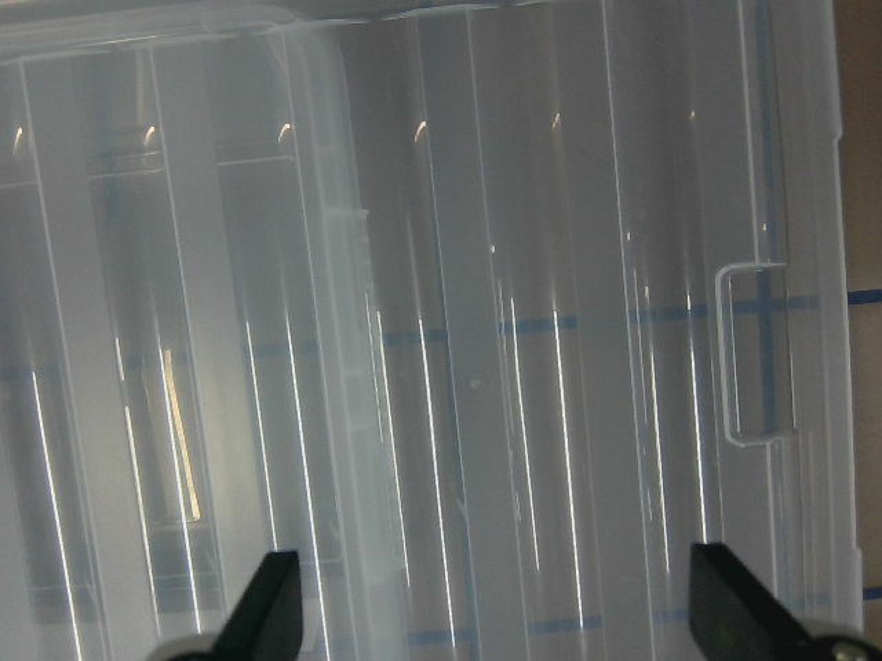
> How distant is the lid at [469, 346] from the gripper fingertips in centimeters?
32.8cm.
